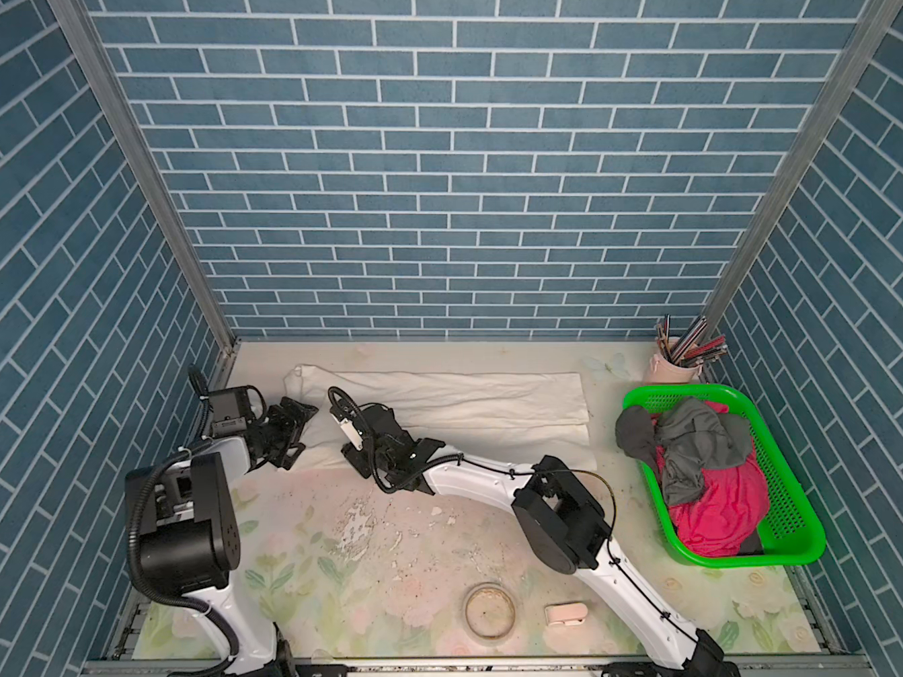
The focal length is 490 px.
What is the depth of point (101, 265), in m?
0.820
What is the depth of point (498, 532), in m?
0.924
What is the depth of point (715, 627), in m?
0.820
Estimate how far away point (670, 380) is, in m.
1.079
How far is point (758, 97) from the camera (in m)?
0.843
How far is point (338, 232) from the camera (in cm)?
104.1
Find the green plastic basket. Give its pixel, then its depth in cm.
(796, 534), 86.3 cm
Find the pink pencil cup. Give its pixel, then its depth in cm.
(659, 370), 106.4 cm
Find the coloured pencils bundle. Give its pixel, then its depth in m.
(690, 345), 1.072 m
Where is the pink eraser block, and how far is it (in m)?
(557, 614), 0.809 m
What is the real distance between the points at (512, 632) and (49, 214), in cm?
93.9
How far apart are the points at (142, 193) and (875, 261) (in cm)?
125.5
